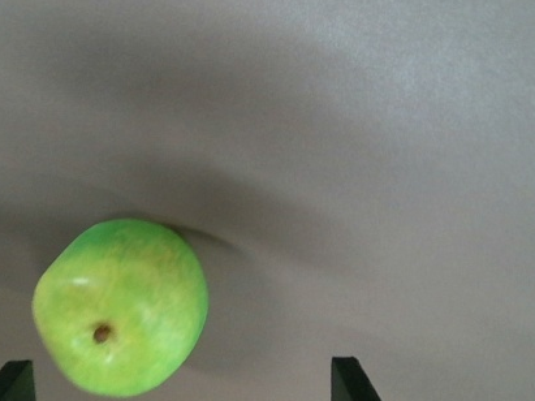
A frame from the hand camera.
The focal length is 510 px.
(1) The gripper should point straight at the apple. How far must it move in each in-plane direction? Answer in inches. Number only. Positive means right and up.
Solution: -1.1, 0.2
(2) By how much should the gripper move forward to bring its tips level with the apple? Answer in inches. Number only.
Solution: 1.7
